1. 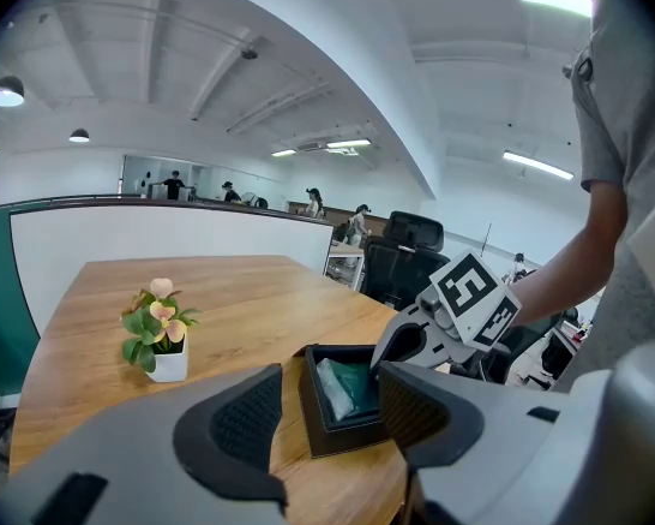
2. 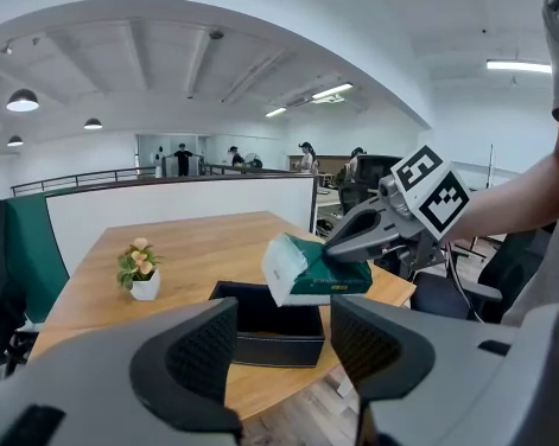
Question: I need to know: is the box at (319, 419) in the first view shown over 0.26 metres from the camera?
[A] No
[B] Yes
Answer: A

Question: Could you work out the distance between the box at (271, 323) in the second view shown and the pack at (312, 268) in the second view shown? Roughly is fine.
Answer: 0.2 metres

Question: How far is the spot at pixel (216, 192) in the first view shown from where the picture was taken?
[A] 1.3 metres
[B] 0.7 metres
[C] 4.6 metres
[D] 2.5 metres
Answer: C

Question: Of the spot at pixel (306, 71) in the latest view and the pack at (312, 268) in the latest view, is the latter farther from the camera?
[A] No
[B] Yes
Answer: A

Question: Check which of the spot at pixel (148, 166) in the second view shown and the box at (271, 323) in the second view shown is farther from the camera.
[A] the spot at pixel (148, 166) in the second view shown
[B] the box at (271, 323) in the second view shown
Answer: A

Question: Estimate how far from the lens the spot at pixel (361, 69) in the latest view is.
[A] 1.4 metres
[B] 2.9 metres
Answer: A

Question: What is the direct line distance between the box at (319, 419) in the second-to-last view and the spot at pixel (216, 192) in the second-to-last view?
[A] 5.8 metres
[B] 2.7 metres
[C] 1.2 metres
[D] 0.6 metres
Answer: A

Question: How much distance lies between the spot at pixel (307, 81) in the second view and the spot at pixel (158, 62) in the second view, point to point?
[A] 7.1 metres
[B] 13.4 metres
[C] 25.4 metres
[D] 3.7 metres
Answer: D

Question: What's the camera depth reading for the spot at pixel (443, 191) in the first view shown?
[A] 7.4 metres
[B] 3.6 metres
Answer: B

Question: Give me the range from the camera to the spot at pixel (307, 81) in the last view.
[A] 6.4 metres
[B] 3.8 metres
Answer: B

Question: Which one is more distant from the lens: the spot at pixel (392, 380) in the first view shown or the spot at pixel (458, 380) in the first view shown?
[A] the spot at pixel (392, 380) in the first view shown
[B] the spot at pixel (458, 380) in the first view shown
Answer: A

